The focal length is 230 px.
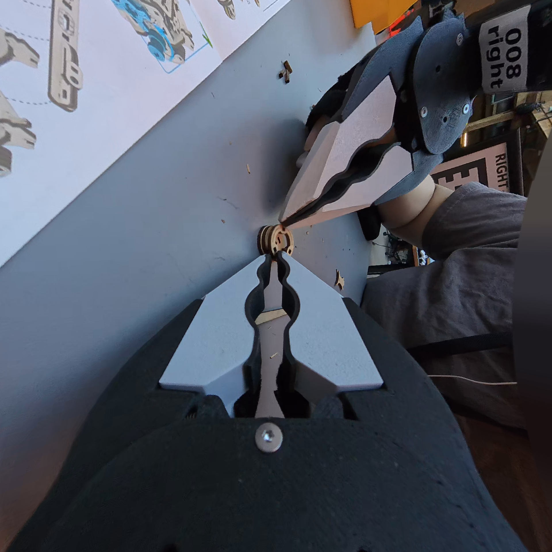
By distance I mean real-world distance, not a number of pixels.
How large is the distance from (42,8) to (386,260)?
4.353 meters

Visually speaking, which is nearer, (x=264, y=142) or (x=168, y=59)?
(x=168, y=59)

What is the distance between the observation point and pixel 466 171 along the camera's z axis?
0.692 m

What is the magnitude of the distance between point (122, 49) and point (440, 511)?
15.9 cm

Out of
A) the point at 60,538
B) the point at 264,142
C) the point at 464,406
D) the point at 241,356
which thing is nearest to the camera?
the point at 60,538

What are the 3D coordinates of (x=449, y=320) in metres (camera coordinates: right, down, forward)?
(0.200, 0.052, 0.267)

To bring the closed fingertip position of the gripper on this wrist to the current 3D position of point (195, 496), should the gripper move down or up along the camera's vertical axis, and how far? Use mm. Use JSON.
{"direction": "down", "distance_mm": 55}

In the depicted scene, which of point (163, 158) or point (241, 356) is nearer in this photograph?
point (241, 356)

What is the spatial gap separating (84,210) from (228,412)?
0.083 m

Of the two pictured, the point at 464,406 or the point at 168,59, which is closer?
the point at 168,59

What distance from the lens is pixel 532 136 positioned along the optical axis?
4807 millimetres

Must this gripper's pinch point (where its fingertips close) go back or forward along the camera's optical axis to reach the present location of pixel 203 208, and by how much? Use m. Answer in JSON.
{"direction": "back", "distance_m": 0.034}

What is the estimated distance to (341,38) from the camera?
32.4 cm

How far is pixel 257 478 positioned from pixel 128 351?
0.068 m

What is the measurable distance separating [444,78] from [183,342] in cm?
21.4

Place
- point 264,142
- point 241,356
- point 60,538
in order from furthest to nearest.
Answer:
1. point 264,142
2. point 241,356
3. point 60,538

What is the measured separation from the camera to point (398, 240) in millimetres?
4152

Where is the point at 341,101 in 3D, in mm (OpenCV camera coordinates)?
(45, -120, 158)

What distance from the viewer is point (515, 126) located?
496.9cm

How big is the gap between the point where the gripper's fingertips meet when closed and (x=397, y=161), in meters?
0.107

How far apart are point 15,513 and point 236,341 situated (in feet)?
0.238

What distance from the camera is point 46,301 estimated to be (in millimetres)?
69

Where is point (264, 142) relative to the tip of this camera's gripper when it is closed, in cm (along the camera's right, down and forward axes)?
(-0.7, -8.0, 1.2)

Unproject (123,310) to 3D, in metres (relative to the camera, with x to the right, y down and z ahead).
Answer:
(-0.057, 0.013, 0.086)

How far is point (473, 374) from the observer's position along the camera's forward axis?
232mm

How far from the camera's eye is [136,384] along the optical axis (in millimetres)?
65

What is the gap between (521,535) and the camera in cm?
17.8
